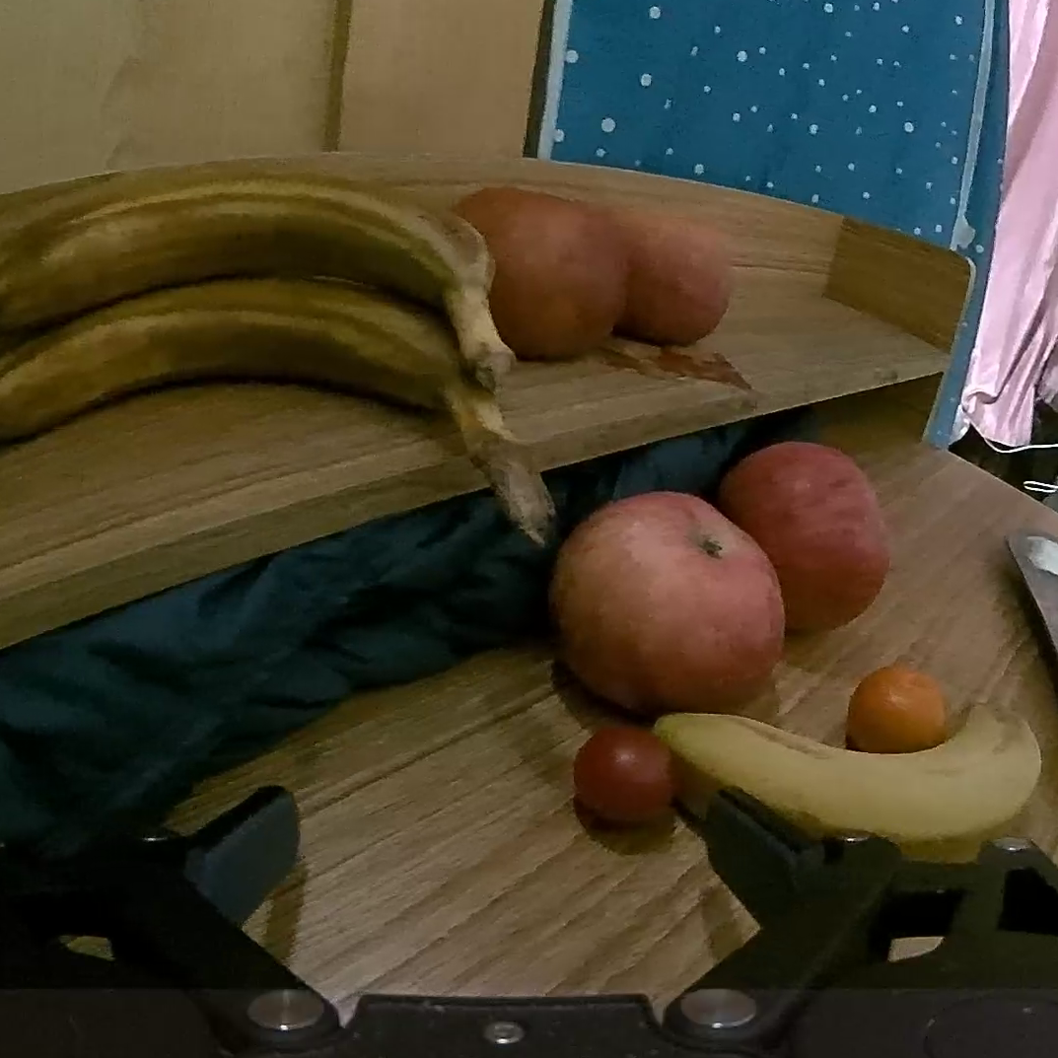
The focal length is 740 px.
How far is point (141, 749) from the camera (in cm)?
14.0
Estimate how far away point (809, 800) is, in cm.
15.6
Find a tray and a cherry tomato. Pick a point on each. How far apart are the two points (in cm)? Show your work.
Tray: at (1050, 578), depth ~ 30.6 cm
Cherry tomato: at (623, 774), depth ~ 16.8 cm
Gap in the image plane ~ 26.5 cm
Depth gap = 30.6 - 16.8 = 13.8 cm
Total distance = sqrt(gap in the image plane**2 + depth gap**2) = sqrt(26.5**2 + 13.8**2) = 29.9 cm
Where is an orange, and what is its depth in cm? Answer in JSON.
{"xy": [897, 707], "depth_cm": 19.0}
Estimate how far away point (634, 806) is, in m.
0.168
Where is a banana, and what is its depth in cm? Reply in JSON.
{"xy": [261, 227], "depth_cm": 17.3}
